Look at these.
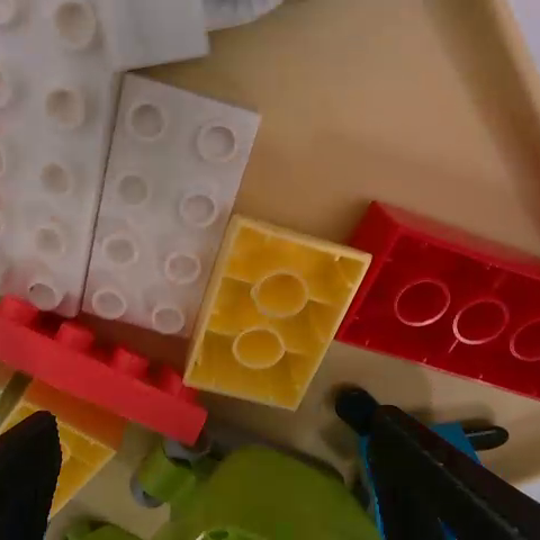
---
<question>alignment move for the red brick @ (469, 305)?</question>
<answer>right 61 millimetres and up 20 millimetres</answer>
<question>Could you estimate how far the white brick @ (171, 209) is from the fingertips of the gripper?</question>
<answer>53 millimetres</answer>
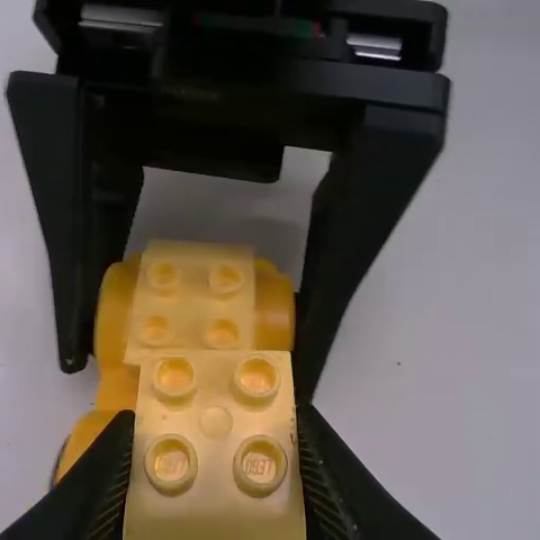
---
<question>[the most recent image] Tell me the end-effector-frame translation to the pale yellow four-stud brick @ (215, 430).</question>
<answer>left 0 millimetres, up 6 millimetres and back 5 millimetres</answer>
